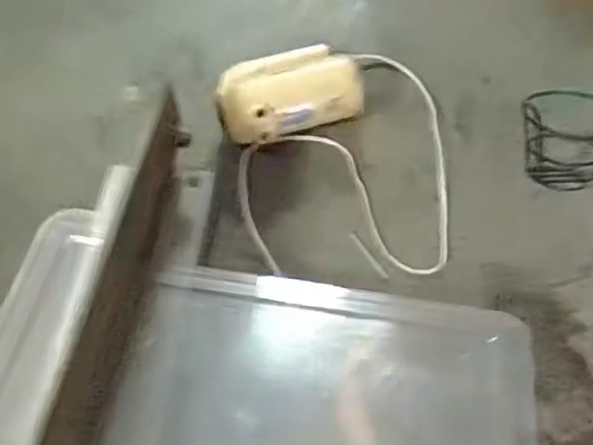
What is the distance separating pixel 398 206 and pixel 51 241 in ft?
1.212

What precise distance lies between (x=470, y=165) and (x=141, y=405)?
1.442 feet

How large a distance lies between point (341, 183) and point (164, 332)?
0.829 feet

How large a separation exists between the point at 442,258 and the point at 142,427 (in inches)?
13.62

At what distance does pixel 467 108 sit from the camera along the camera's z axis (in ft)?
2.509

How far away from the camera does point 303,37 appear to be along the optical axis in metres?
0.838

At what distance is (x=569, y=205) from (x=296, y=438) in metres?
0.387

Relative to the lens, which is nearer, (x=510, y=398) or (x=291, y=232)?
(x=510, y=398)

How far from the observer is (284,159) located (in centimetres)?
71.5

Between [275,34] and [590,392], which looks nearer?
[590,392]

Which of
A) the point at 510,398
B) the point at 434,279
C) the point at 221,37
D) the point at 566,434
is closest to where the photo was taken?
the point at 510,398

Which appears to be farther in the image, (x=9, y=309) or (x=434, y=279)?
(x=434, y=279)

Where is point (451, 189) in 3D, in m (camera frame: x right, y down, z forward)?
(0.176, -0.037, 0.698)

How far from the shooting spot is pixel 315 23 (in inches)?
32.88

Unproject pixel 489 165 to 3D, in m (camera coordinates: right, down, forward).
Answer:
(0.222, -0.066, 0.704)

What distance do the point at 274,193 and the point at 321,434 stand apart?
26.5cm

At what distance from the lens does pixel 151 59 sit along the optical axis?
799 millimetres

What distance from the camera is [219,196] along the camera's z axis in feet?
2.274

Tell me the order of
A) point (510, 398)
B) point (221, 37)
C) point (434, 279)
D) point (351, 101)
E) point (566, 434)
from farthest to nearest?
point (221, 37) → point (351, 101) → point (434, 279) → point (566, 434) → point (510, 398)

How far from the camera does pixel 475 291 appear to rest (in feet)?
2.064

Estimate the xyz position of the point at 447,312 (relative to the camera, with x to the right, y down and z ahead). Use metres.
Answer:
(0.136, 0.082, 0.556)

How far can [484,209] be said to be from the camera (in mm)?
677

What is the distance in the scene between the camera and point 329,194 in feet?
2.215
